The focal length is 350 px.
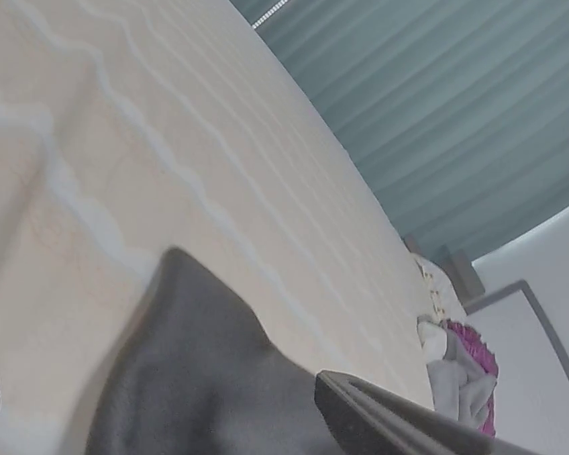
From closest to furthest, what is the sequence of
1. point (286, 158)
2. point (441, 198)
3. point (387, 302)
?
point (286, 158) → point (387, 302) → point (441, 198)

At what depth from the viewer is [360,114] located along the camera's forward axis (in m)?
1.609

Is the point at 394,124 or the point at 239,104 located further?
the point at 394,124

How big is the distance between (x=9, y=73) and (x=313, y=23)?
5.036 ft

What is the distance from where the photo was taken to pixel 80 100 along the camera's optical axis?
0.141 m

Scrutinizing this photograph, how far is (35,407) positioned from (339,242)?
0.416 meters

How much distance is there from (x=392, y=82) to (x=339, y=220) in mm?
1247

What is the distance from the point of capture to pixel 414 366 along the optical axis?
22.01 inches

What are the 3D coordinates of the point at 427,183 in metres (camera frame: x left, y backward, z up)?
(-0.728, -1.797, 0.210)

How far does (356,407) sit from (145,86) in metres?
0.217

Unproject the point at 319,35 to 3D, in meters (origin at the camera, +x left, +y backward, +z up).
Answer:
(-0.192, -1.422, 0.807)

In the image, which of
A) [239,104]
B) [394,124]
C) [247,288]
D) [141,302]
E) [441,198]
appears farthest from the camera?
[441,198]

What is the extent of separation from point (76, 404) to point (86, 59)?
17.6 cm

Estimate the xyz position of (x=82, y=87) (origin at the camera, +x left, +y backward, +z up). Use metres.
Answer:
(0.098, -0.147, 0.072)

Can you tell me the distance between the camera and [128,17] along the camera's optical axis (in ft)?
0.811

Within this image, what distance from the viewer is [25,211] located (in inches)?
3.58

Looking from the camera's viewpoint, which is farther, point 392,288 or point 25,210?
point 392,288

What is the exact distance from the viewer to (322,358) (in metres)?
0.255

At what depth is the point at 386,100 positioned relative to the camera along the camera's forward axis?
1.577 meters

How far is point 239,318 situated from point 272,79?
2.247ft

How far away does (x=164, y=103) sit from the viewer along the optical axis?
220 mm

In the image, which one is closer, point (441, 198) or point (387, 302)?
point (387, 302)

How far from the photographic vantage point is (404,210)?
6.199 feet
